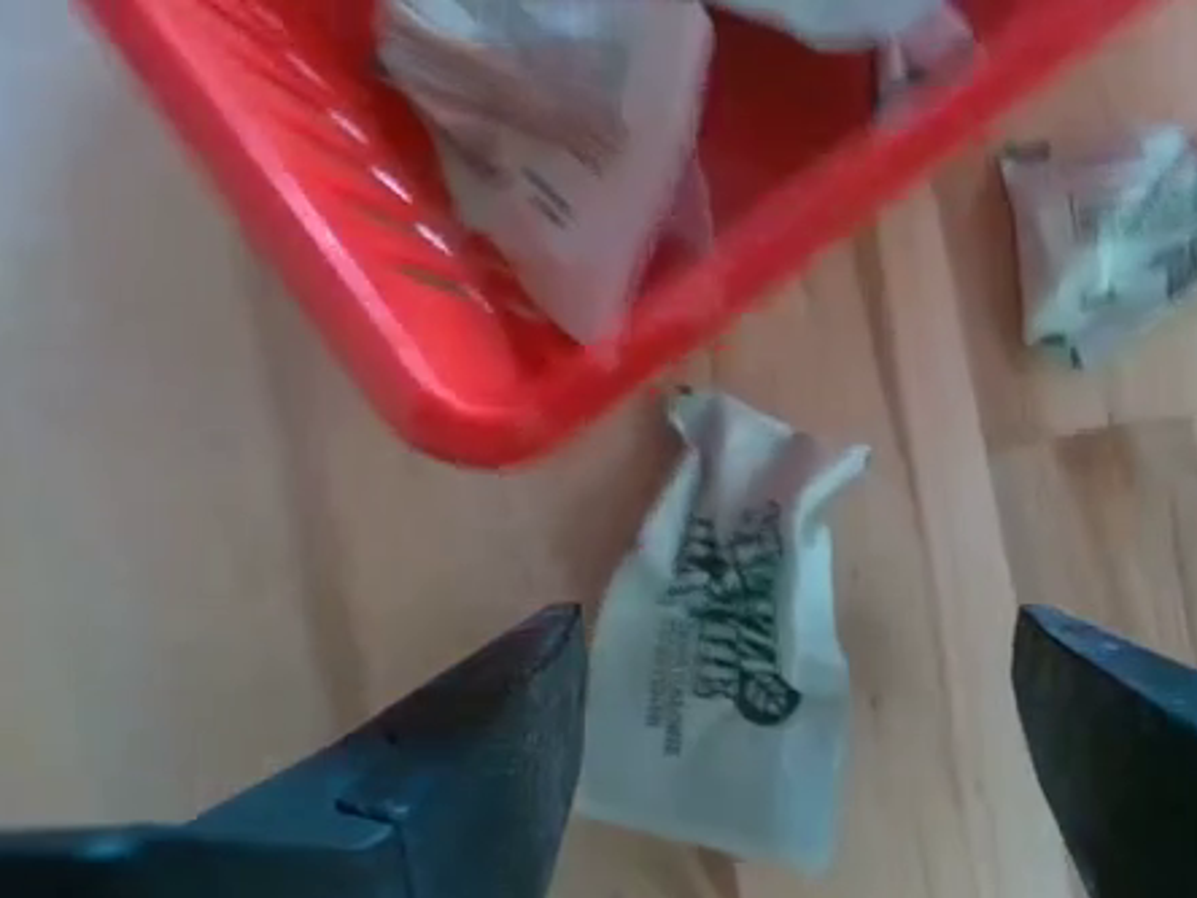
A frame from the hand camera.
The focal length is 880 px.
The real width of the white sachet at pixel (718, 670) is roughly 0.032 metres.
Based on the photo, the length of the white sachet at pixel (718, 670) is estimated at 0.059 metres.
